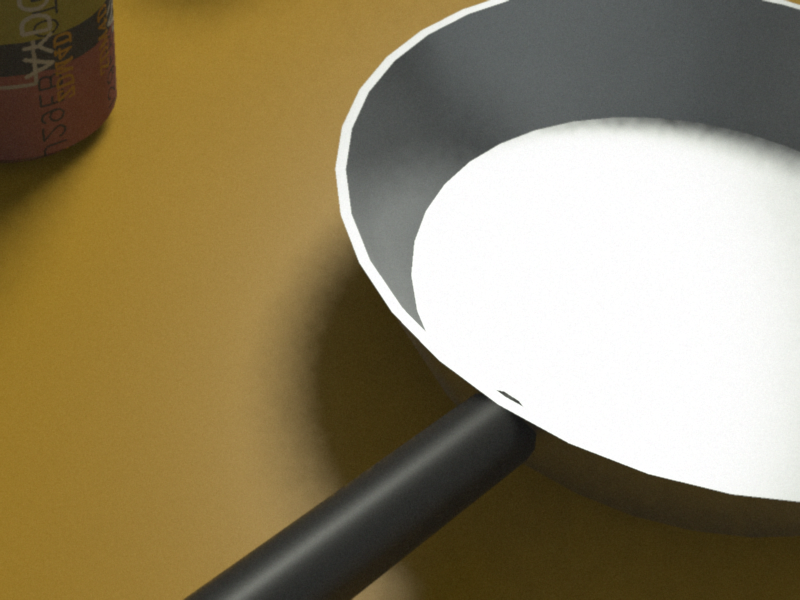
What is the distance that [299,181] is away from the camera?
51.3cm

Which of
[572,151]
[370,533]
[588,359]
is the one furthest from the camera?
[572,151]

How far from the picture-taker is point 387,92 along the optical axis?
0.487 metres

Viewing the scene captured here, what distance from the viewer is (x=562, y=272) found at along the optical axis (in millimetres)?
486

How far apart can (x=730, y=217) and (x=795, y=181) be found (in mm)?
35

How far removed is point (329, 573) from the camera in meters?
0.328

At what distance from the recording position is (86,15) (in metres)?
0.480

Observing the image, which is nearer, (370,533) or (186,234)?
(370,533)

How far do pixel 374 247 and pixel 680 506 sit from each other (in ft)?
0.387

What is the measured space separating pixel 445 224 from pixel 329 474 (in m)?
0.112

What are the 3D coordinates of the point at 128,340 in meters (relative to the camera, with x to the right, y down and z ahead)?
(-0.081, 0.012, 0.451)

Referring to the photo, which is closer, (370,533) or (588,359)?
(370,533)

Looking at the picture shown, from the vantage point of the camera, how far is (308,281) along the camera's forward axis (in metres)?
0.477

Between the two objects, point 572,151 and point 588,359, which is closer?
point 588,359

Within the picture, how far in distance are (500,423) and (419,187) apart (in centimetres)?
13.9

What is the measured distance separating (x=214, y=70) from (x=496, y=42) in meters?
0.107

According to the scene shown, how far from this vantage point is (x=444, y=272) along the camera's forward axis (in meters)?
0.480

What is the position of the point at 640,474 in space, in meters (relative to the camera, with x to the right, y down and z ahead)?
(0.060, 0.044, 0.377)

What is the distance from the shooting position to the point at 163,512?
0.406 m

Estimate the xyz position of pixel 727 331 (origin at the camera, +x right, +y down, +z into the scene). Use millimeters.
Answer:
(103, 10, 473)

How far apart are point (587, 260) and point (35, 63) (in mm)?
188

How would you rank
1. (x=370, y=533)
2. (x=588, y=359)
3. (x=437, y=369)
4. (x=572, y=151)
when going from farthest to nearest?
1. (x=572, y=151)
2. (x=588, y=359)
3. (x=437, y=369)
4. (x=370, y=533)

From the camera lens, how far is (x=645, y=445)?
434 millimetres
